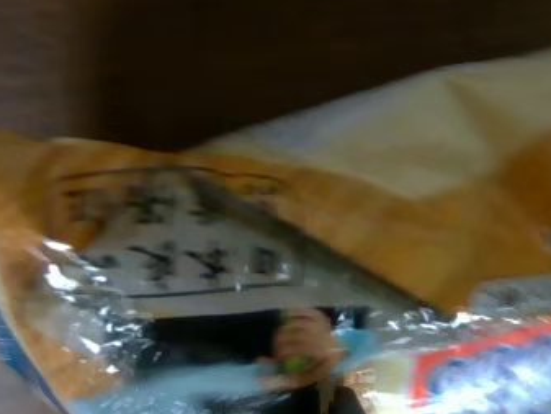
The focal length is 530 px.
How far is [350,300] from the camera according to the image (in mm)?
81

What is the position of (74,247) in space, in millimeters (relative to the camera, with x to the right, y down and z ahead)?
(-28, 6, 77)

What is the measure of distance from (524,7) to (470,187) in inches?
1.44

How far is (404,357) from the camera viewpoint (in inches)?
3.45

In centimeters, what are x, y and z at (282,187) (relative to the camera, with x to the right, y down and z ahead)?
(0.1, -0.3, 8.2)

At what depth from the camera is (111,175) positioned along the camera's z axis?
3.09 inches

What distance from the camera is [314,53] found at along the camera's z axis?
96 mm

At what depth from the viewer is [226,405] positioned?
8.5 cm

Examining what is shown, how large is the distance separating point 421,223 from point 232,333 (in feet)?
0.114

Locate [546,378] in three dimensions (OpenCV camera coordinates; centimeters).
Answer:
(5.3, 3.4, 9.8)

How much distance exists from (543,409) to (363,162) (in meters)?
0.064

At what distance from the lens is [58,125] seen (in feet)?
0.319

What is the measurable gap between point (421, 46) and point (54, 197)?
67 mm

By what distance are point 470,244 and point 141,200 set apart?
0.053m

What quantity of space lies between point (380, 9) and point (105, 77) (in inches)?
1.92

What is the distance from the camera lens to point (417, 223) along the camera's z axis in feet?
0.281

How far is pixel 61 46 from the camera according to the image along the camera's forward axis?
9.1cm

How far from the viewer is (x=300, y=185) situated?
3.27 inches
